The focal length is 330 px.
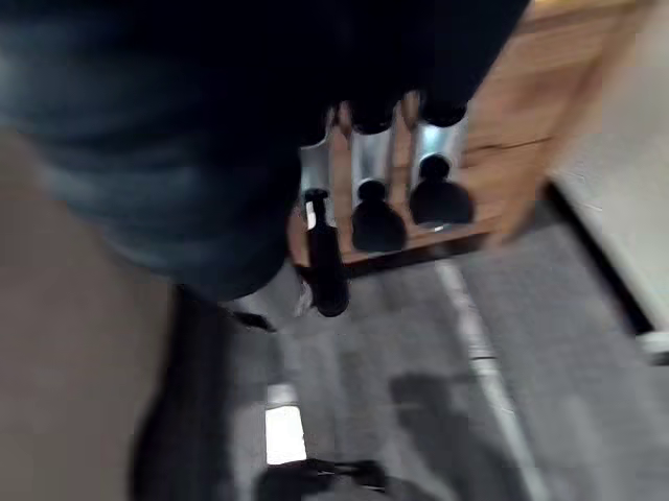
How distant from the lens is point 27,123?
2.63 inches

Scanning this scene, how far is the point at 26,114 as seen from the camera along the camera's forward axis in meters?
0.069

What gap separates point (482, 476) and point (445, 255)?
16.51 inches

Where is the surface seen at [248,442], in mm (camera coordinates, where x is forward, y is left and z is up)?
(610, 130, -324)

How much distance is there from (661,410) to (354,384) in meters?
0.515

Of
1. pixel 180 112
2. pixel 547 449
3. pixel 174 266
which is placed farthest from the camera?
pixel 547 449

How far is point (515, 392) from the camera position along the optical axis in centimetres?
59.0

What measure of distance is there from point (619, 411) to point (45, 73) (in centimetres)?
79.3

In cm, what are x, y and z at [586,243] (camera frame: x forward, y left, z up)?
(69.9, -56.7, 4.8)

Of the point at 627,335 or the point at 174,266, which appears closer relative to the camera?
the point at 174,266

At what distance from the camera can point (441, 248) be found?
74.8cm

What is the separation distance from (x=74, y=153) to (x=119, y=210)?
0.71 inches

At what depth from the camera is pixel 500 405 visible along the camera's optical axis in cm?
58.5

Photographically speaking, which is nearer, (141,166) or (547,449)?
(141,166)

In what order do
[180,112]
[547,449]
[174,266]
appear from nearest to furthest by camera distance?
1. [180,112]
2. [174,266]
3. [547,449]

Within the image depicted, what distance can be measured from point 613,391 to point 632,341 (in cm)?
10.7

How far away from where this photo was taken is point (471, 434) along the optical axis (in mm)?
572

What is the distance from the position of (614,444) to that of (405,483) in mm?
345

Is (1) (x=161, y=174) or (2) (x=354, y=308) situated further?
(2) (x=354, y=308)

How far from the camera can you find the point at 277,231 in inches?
4.77

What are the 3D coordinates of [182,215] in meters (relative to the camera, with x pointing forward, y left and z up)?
(0.096, 0.040, 0.015)

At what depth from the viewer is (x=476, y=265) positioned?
2.351ft

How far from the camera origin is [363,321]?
694 millimetres
